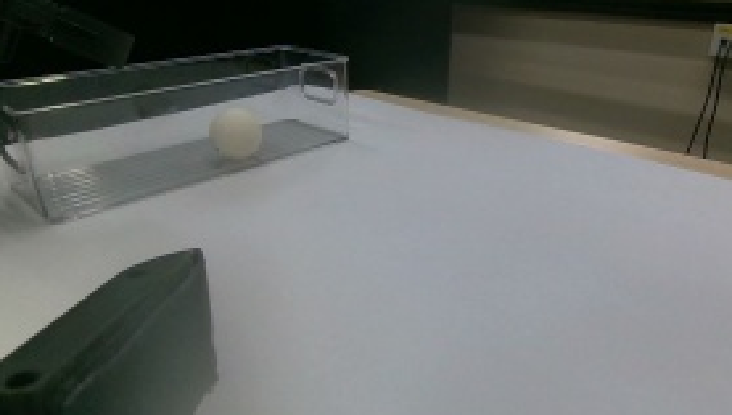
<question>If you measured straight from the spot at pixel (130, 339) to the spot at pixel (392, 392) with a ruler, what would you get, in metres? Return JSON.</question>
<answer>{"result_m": 0.167}</answer>
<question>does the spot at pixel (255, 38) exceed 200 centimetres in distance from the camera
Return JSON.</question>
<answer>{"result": false}</answer>
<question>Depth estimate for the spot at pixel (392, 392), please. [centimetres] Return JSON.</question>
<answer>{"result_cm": 22.2}</answer>
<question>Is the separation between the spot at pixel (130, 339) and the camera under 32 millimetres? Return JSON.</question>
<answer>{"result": false}</answer>
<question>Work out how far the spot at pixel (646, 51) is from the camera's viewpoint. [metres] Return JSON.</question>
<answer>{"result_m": 1.421}</answer>
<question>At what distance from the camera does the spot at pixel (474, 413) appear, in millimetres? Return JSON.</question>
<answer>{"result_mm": 208}</answer>
